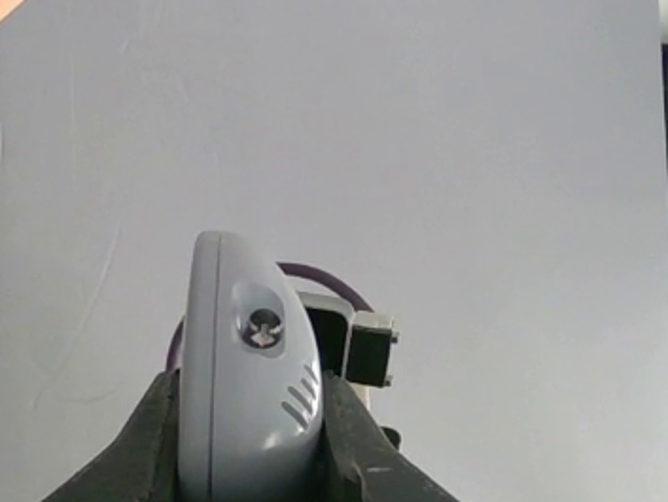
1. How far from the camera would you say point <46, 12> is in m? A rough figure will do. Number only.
0.78
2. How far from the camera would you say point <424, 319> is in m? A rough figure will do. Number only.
0.90
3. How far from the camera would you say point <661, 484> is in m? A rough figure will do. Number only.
0.99
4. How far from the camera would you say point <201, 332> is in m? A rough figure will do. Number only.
0.11
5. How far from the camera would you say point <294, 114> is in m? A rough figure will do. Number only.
0.86
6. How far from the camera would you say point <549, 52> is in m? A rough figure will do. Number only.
0.96
